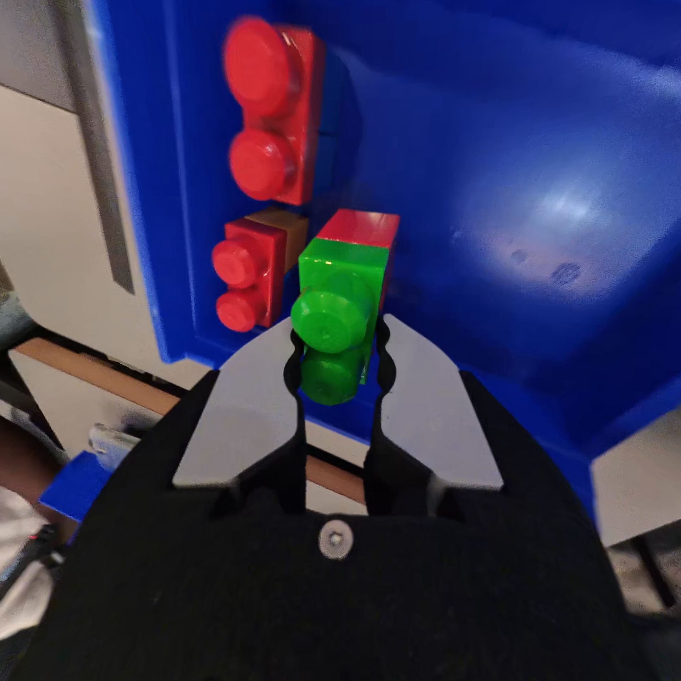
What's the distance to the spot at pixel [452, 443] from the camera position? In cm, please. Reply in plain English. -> The spot at pixel [452, 443] sits 7.0 cm from the camera.
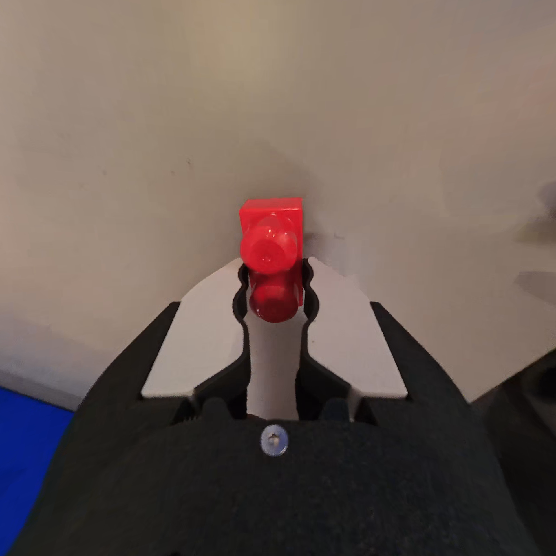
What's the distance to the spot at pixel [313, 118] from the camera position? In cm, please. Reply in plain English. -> The spot at pixel [313, 118] sits 12.9 cm from the camera.
